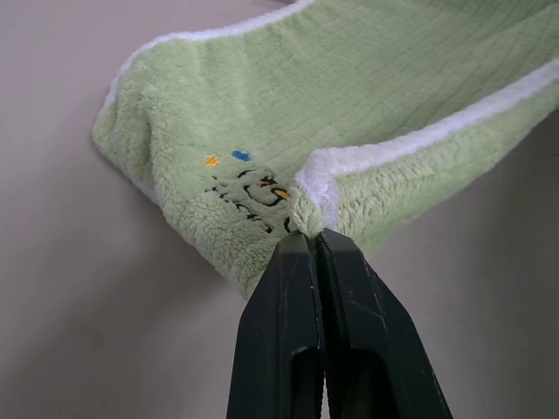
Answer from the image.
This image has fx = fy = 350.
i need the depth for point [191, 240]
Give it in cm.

13.3 centimetres

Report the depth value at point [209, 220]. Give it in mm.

130 millimetres

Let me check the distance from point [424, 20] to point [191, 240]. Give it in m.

0.235 metres

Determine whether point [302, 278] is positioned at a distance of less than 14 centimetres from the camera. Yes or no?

yes

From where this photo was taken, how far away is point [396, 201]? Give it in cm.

12.0 centimetres

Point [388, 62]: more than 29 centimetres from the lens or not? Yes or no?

no

